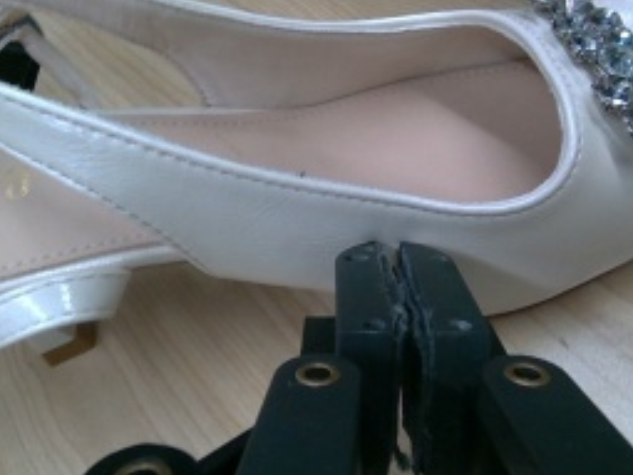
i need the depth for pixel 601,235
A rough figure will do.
Close to 11 cm.
